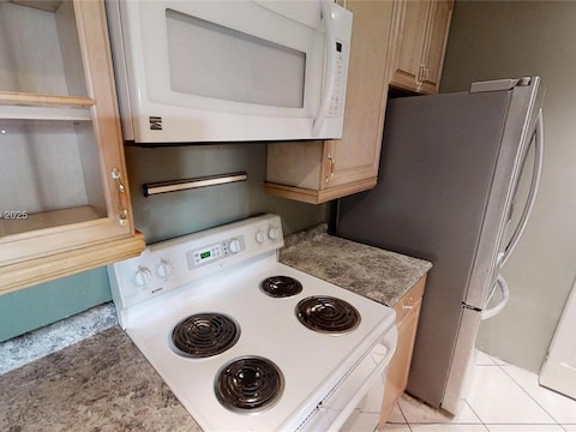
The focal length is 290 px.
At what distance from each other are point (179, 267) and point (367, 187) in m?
0.96

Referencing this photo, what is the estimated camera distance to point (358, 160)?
1.30 metres

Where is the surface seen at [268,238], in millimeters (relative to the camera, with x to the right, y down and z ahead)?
(-98, 98, 1280)

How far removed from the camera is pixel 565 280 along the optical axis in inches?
71.5

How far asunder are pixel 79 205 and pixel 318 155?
792 millimetres

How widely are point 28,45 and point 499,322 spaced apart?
2655 mm

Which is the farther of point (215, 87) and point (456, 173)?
point (456, 173)

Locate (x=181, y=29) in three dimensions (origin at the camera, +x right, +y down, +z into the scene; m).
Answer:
(-0.22, -0.38, 0.57)

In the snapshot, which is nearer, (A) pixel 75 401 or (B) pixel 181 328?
(A) pixel 75 401

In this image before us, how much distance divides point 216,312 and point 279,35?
861 mm

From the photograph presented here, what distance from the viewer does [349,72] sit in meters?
1.05

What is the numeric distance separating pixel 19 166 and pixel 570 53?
236 cm

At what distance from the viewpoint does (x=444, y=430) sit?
1624 mm

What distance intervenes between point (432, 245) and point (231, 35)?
1268mm

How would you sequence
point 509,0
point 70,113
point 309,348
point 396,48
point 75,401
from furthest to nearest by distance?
1. point 509,0
2. point 396,48
3. point 309,348
4. point 75,401
5. point 70,113

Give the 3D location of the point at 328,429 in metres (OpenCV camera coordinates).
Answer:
(0.10, 0.55, 0.76)

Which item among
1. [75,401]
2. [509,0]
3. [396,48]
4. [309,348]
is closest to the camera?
[75,401]

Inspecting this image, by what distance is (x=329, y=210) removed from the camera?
1.81m

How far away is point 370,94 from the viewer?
1199 millimetres

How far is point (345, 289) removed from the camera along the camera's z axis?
1191 millimetres

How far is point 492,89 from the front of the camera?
1207 millimetres

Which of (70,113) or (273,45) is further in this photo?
(273,45)

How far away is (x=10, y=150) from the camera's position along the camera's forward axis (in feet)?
1.77
